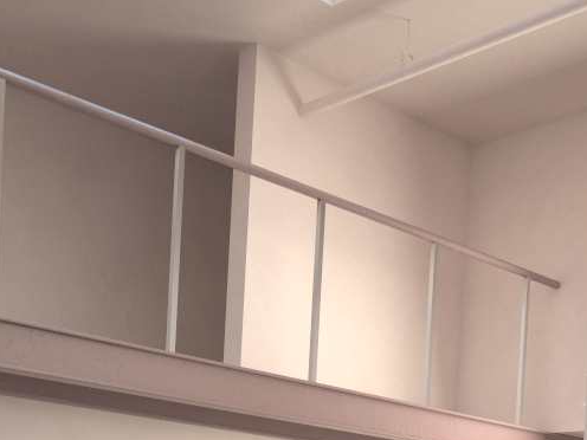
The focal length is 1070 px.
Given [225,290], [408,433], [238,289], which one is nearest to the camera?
[408,433]

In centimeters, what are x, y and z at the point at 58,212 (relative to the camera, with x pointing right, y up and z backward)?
(-157, 3, -770)

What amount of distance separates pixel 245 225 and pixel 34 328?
2.14 metres

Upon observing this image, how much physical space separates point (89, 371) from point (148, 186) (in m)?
3.64

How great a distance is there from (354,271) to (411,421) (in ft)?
4.35

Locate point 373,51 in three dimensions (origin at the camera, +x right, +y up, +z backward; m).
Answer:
(0.47, 0.91, -6.79)

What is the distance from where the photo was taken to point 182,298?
8221mm

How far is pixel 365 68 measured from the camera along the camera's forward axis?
6994 mm

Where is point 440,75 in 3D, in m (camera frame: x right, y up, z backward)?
(0.88, 0.82, -7.00)

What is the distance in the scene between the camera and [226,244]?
860cm

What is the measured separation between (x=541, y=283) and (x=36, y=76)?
3.42 meters

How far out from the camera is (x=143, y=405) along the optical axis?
18.5 feet

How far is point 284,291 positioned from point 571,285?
6.13 ft

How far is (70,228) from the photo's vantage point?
773cm

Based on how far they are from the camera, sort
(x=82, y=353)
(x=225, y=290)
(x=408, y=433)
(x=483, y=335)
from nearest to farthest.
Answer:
(x=82, y=353)
(x=408, y=433)
(x=483, y=335)
(x=225, y=290)

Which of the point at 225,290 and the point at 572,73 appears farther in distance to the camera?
the point at 225,290

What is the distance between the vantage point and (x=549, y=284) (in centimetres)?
701

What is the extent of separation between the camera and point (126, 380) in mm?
4798

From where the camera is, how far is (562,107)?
727 centimetres

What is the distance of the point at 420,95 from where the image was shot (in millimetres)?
7278

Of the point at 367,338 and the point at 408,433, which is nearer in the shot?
the point at 408,433

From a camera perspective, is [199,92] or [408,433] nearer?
[408,433]

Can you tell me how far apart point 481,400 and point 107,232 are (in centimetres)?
284
